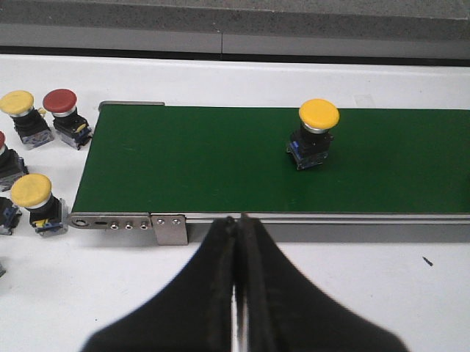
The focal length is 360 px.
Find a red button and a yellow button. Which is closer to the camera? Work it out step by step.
Red button: pixel (61, 100), depth ~ 42.9 cm
Yellow button: pixel (317, 113), depth ~ 34.6 cm
Comparison: 34.6 < 42.9
Closer: yellow button
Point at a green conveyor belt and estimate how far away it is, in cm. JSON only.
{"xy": [160, 159], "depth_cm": 39.3}
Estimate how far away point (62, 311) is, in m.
0.361
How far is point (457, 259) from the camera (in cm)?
41.3
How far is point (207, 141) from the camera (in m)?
0.412
